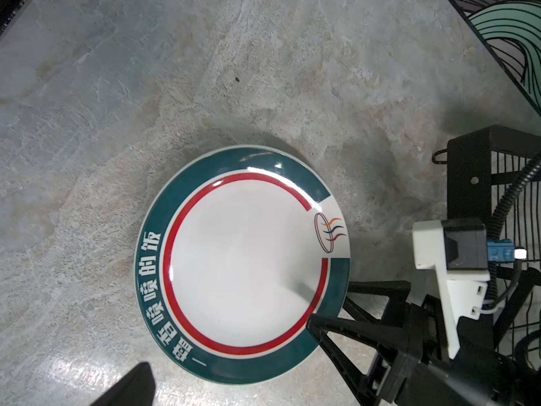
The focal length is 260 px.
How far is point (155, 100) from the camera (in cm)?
22.9
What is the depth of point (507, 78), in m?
0.42
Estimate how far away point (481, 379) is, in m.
0.19
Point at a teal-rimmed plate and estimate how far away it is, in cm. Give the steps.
Location: (243, 266)
Edge pixels: (136, 254), (349, 275)
Size in the image = √((349 − 136)² + (275 − 254)²) = 214 px
True size ≈ 20.4 cm
Distance = focal length × true size / size in the image = 260 × 20.4 / 214 = 24.8 cm
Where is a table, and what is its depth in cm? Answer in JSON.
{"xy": [71, 143], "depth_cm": 20.7}
